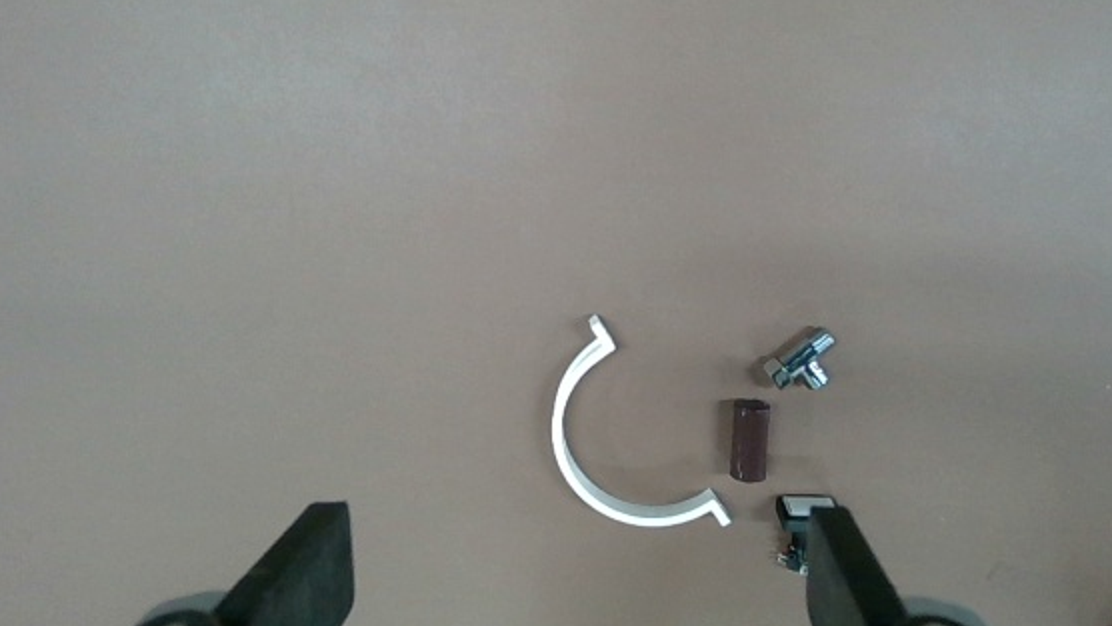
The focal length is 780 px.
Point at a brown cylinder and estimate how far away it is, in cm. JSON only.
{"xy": [749, 453], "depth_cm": 61.7}
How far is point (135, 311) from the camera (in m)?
0.60
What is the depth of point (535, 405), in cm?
62.8
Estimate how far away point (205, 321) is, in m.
0.61
